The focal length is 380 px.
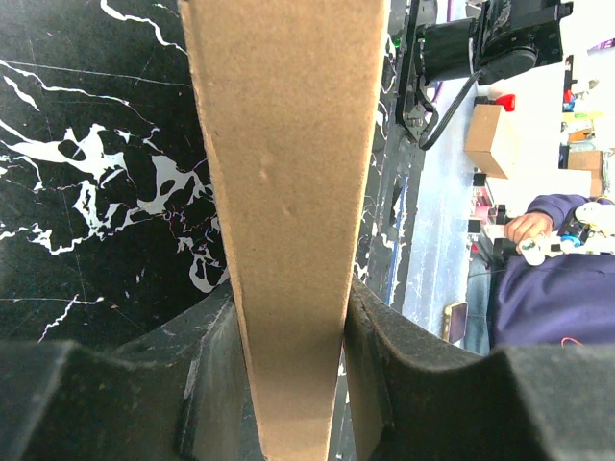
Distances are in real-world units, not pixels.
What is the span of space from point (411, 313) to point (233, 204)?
18.50 inches

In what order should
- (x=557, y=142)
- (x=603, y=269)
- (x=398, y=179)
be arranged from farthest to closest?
(x=557, y=142), (x=603, y=269), (x=398, y=179)

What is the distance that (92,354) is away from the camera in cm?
4.0

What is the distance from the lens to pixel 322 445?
0.166 metres

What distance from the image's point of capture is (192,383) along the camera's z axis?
65 millimetres

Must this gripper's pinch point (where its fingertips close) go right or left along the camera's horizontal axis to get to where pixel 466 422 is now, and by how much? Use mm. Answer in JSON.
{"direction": "right", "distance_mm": 20}

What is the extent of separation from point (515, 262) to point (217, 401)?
1217 mm

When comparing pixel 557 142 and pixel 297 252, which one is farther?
pixel 557 142

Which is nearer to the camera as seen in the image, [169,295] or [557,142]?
[169,295]

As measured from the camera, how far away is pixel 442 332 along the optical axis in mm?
669

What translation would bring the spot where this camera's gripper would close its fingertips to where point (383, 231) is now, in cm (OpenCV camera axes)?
(9.1, -2.0, 25.4)

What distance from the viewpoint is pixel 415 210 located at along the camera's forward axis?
48.8cm

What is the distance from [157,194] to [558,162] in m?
2.700

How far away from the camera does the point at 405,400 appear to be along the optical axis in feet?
0.172

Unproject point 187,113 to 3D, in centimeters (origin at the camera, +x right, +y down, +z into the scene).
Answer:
(-5.4, -5.7, 18.0)

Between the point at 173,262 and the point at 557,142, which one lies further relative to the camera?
the point at 557,142

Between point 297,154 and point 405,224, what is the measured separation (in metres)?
0.403

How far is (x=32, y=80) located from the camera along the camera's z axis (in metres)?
0.125

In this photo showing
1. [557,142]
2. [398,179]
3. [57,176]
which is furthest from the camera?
[557,142]

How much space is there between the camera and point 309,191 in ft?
0.263

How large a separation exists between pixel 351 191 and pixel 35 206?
11.3 centimetres

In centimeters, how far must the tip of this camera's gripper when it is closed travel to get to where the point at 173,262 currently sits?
6.6

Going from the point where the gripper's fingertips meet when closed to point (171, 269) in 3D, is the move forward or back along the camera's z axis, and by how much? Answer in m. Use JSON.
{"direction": "forward", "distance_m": 0.029}

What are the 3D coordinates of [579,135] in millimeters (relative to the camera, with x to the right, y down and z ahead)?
(1741, -605, 2318)

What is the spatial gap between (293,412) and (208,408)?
0.261 feet

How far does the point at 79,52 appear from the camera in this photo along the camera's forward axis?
5.40 inches

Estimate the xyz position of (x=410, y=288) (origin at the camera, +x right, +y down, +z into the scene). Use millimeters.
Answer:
(145, 73, 495)
